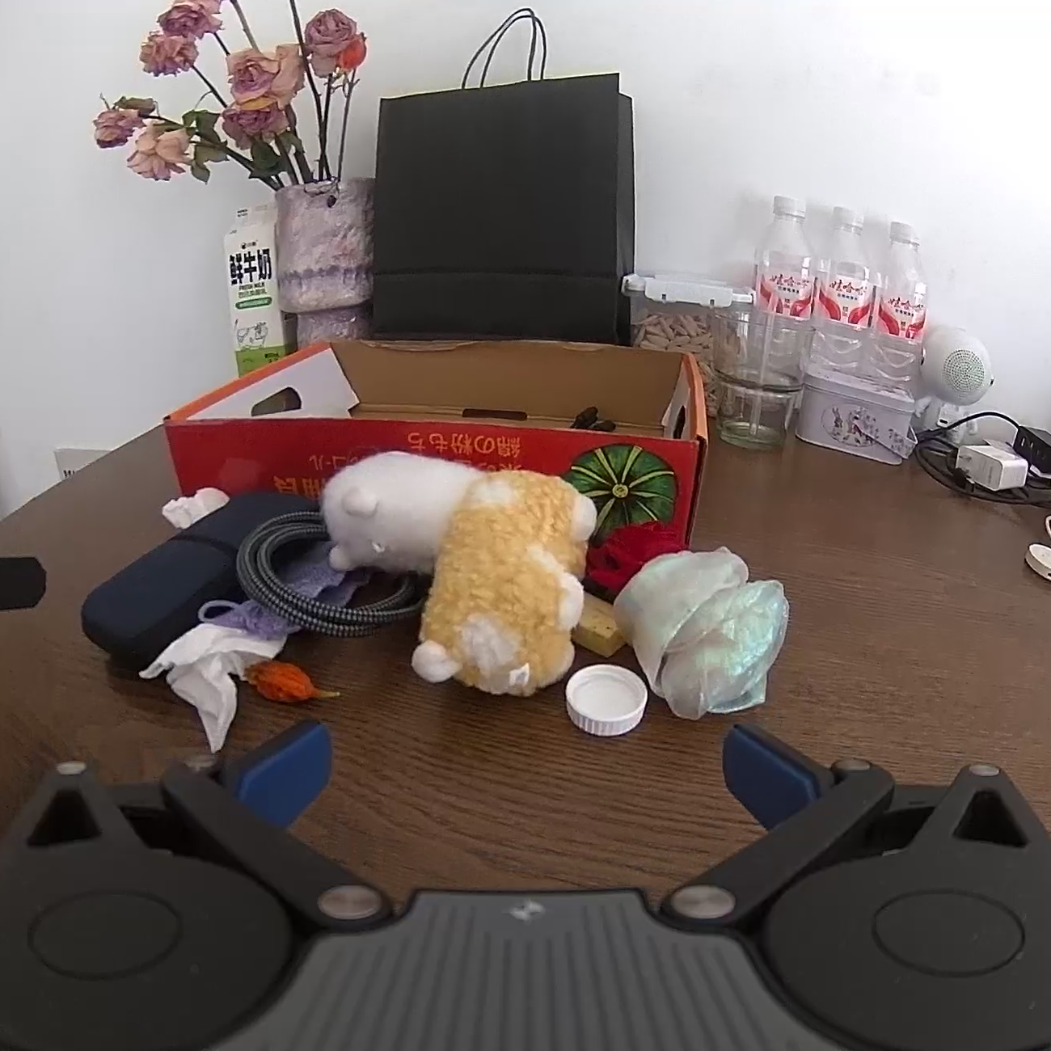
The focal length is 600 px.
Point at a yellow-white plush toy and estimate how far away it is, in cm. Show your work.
Position in the image: (507, 597)
Opposite edges: (435, 568), (583, 595)
Size in pixels = √((583 - 435)² + (595 - 568)²) = 150 px
Real size ≈ 5.6 cm
Distance = focal length × real size / size in pixels = 600 × 5.6 / 150 = 22.4 cm
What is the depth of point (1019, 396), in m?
0.491
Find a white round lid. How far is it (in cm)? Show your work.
Position in the image: (605, 694)
Opposite edges: (567, 700), (646, 700)
Size in pixels = 646 - 567 = 79 px
Real size ≈ 2.9 cm
Distance = focal length × real size / size in pixels = 600 × 2.9 / 79 = 22.0 cm
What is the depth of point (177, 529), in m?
0.354
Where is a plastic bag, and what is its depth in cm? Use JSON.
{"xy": [704, 633], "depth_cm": 20.2}
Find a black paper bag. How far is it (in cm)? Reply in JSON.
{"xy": [502, 191], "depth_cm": 47.3}
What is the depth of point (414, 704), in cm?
22.9
